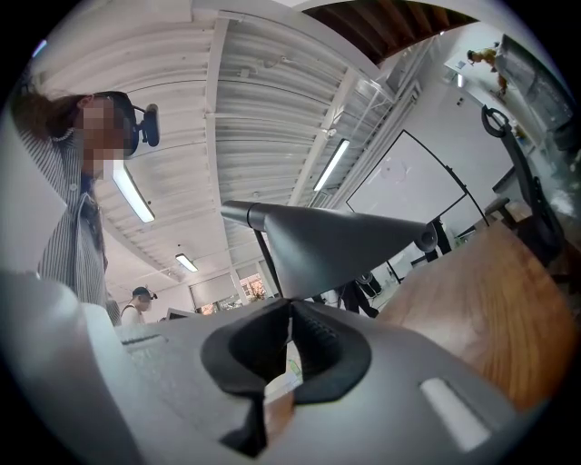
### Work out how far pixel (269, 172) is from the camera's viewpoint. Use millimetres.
Measured from the camera, pixel (269, 172) is 2362 mm away.

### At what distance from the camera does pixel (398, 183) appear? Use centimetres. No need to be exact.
The z-distance from the camera to pixel (398, 183) is 124 cm.

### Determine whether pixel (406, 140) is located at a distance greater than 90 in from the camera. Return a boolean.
false

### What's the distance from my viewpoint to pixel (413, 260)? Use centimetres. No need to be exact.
Pixel (413, 260) sits 252 cm from the camera.

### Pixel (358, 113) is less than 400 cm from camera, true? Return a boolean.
true

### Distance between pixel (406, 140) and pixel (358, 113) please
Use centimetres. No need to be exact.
As the crow flies, pixel (406, 140) to pixel (358, 113) is 151 cm.

